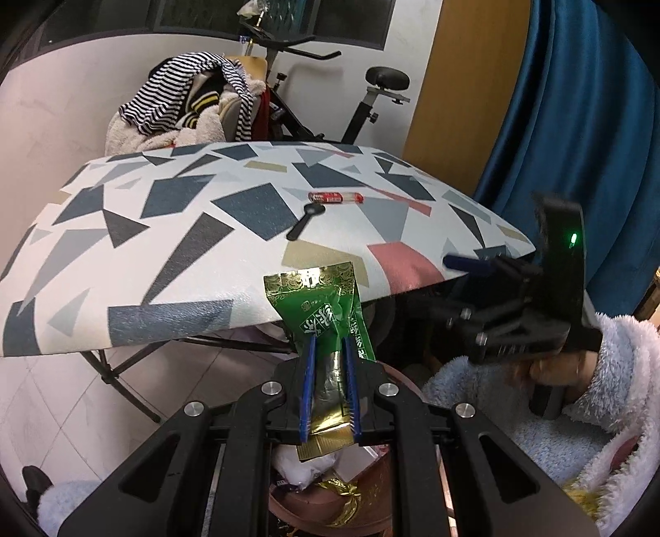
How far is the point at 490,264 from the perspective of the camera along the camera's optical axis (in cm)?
22.3

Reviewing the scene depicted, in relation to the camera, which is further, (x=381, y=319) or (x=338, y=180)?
(x=381, y=319)

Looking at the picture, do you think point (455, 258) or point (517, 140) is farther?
point (517, 140)

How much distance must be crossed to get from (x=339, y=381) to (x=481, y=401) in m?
0.301

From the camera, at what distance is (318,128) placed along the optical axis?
1335 mm

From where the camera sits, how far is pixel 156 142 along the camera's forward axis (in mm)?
651

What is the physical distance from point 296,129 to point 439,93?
751 millimetres

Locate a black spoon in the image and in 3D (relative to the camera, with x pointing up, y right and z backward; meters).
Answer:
(305, 219), at (0.068, -0.027, -0.311)

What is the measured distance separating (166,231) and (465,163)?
0.867 m

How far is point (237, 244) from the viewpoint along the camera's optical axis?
0.828 ft

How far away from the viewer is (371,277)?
25.4cm

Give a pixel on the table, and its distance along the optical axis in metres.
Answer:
(165, 248), 0.228 metres

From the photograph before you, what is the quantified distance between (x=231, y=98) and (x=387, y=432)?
917 millimetres

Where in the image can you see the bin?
(388, 496)

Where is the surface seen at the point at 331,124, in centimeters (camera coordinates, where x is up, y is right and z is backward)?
(87.0, 2.1, -130.0)

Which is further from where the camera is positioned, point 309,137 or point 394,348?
point 309,137

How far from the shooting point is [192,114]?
66.2 cm

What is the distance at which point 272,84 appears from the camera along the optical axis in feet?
3.353

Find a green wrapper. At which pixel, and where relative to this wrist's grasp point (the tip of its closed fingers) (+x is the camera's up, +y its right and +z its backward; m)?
(322,306), offset (0.018, -0.003, 0.000)

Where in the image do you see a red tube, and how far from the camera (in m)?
(336,198), 0.361 m

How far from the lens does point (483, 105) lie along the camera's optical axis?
22.29 inches

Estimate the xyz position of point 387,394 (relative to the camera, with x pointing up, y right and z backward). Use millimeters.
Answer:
(-38, 19, -72)

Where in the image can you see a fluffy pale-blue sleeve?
(619, 372)
